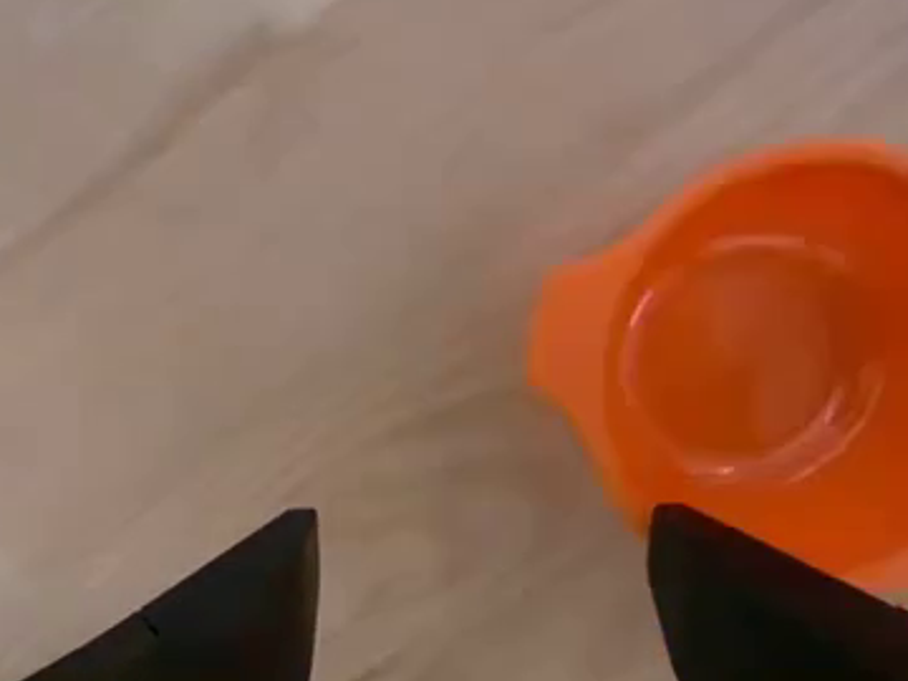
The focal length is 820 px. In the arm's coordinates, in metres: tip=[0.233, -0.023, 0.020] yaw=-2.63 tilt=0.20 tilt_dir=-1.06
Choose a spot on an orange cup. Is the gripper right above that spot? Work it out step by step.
Orange cup: at (846, 366)
Where the gripper would land: (467, 489)
Error right in the image ≈ 0.060 m
Error up in the image ≈ 0.021 m
Image right, in the arm's axes = (cos(yaw), sin(yaw)) = (cos(-2.63), sin(-2.63)) = (-0.872, -0.490)
Image up, in the arm's axes = (-sin(yaw), cos(yaw)) = (0.490, -0.872)
Move = error right × image right + error up × image up = 0.060 × (-0.872, -0.490) + 0.021 × (0.490, -0.872) = (-0.042, -0.048) m
Goal = tip + move = (0.233, -0.023) + (-0.042, -0.048) = (0.191, -0.071) m
Distance to move = √((-0.042)² + (-0.048)²) = 0.064 m
Lined up (within 0.02 m)? 0.064 ≥ 0.02, so no
